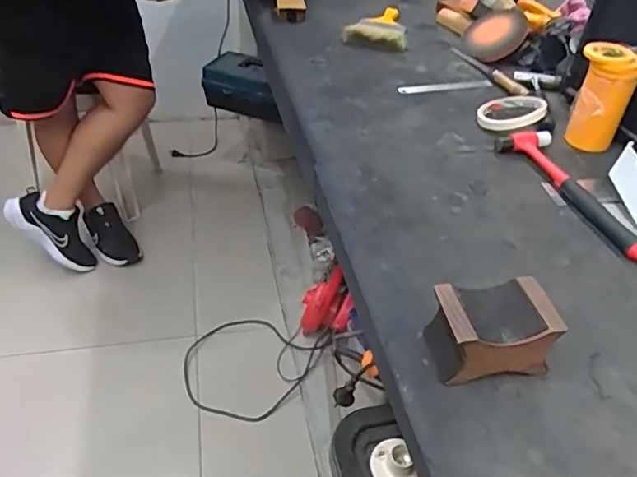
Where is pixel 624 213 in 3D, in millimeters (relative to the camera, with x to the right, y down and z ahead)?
(369, -30, 666)

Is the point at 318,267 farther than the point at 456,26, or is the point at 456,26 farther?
the point at 318,267

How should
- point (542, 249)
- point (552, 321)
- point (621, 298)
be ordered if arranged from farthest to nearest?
point (542, 249), point (621, 298), point (552, 321)

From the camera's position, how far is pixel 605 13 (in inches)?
30.39

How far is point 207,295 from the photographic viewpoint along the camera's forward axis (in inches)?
65.32

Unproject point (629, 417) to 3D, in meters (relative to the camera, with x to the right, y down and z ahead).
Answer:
(0.253, 0.146, 0.449)

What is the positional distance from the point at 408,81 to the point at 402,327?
0.531m

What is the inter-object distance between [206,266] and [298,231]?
30.0cm

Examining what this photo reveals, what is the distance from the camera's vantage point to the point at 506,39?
3.134 feet

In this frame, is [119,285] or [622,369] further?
[119,285]

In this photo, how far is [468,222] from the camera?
641 millimetres

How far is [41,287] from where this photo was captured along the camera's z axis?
171.9 cm

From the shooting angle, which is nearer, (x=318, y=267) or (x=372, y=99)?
(x=372, y=99)

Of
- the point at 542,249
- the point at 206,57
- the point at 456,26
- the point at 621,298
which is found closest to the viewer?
the point at 621,298

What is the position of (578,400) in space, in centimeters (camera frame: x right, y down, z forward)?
(21.6, 13.5, 45.8)

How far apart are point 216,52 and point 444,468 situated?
5.459ft

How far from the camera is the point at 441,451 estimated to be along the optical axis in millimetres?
420

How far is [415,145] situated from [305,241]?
2.992 ft

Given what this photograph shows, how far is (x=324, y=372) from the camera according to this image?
4.352ft

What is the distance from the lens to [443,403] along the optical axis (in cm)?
45.2

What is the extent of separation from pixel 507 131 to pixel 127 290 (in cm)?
131.8

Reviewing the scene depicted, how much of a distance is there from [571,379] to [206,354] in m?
1.080

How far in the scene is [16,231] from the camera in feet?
5.363
